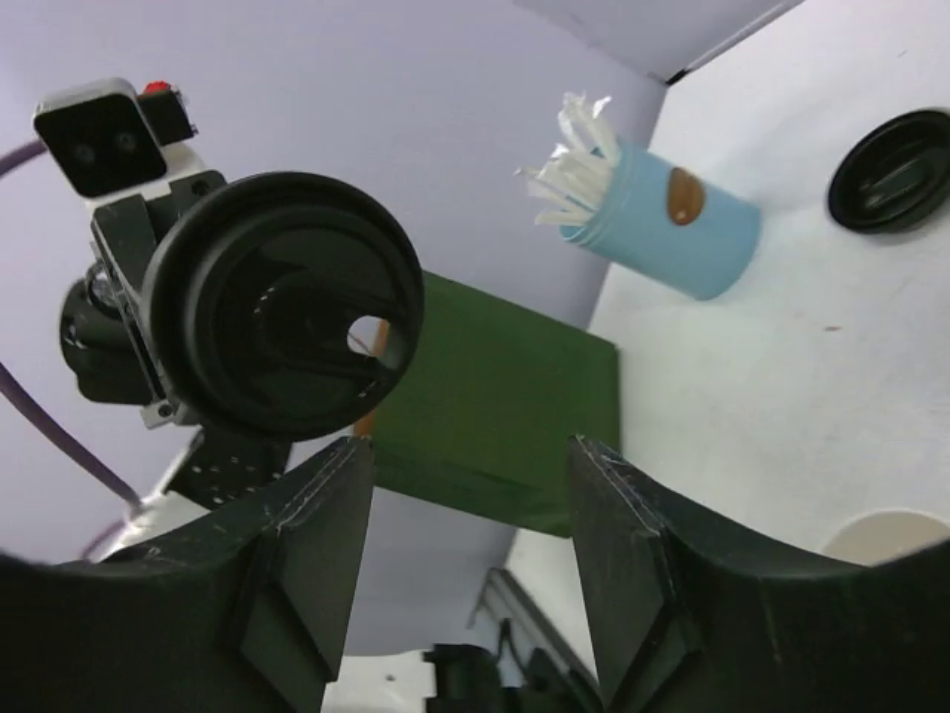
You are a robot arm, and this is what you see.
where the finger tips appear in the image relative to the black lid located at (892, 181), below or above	below
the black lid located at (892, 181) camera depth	40.7 centimetres
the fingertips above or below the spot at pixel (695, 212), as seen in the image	below
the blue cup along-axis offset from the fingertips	33.6 centimetres
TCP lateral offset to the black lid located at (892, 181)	right: 29.9 centimetres
